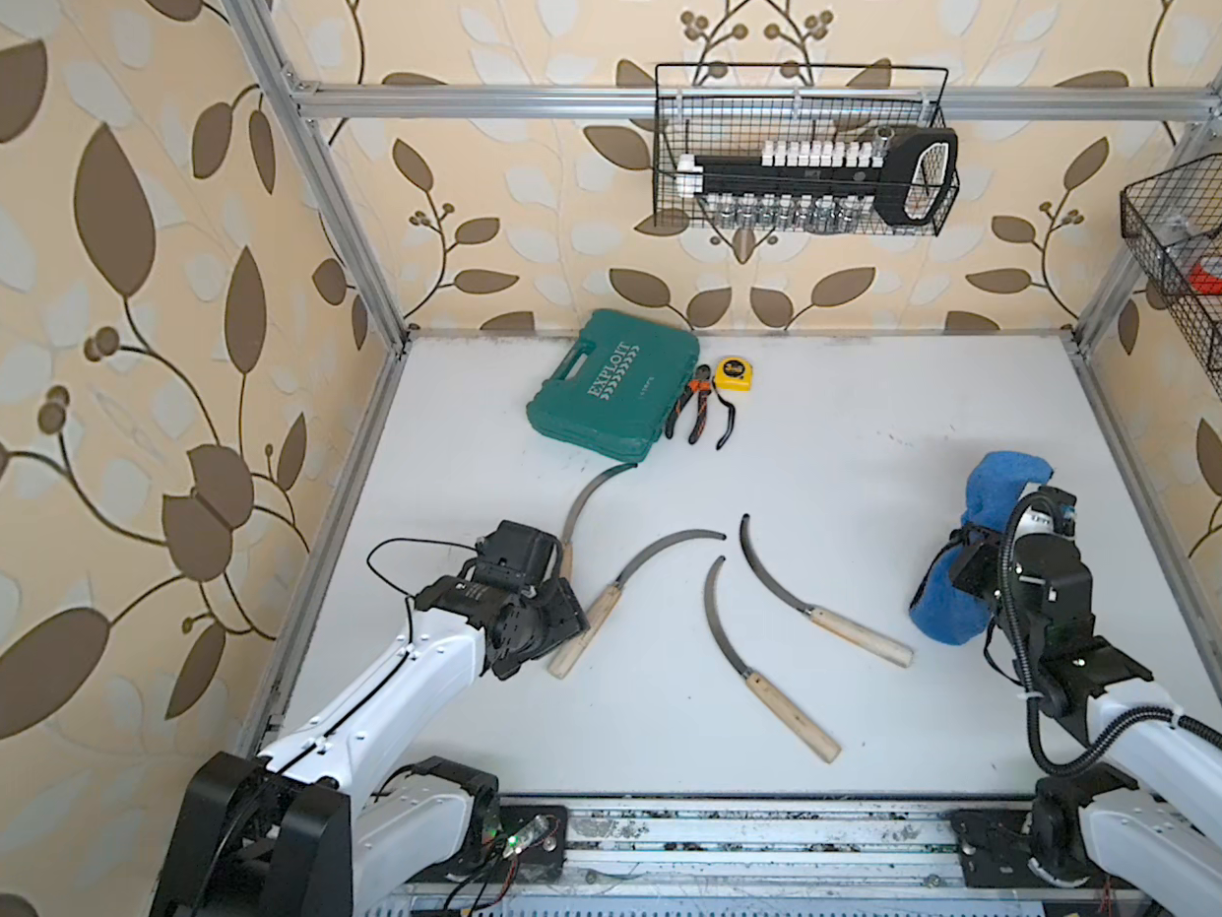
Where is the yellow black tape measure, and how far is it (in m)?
(733, 373), 1.153 m
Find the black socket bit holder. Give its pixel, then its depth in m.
(910, 175), 0.855 m
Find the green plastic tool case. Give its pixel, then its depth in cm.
(614, 387), 109.1 cm
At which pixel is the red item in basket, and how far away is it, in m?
(1216, 273), 0.822 m
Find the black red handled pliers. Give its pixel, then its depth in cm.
(703, 386), 114.5 cm
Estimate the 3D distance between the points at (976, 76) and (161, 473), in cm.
104.4
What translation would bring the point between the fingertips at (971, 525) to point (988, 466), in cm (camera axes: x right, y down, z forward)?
1.3, -7.3, -1.8
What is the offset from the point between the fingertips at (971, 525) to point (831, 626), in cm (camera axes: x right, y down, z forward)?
-16.3, 13.1, 2.8
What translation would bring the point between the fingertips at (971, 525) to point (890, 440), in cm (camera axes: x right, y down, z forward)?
-3.8, -9.2, 22.2
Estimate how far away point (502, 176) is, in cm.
104.4
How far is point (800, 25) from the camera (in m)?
0.878
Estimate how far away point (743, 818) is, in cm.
78.3
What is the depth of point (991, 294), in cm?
120.5
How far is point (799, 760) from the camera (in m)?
0.817
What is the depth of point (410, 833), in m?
0.560
